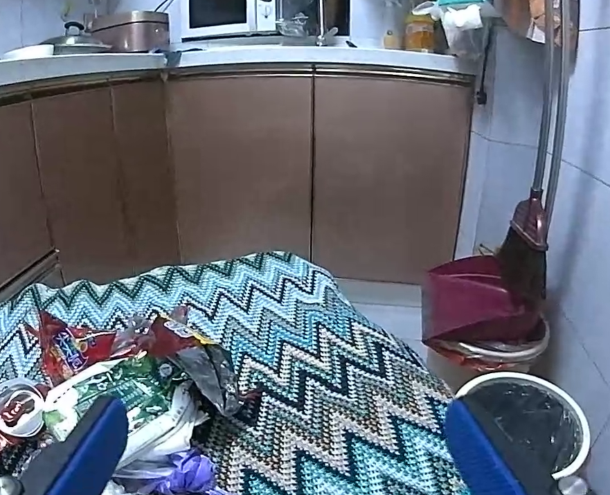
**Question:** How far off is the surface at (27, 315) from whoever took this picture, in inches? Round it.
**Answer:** 18 inches

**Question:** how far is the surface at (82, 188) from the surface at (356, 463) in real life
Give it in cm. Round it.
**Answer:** 82 centimetres

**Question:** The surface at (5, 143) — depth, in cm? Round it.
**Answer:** 59 centimetres

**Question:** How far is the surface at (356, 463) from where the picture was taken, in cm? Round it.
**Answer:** 29 centimetres

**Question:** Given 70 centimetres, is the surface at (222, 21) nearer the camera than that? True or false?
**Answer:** false

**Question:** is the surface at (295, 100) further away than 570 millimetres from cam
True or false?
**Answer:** true

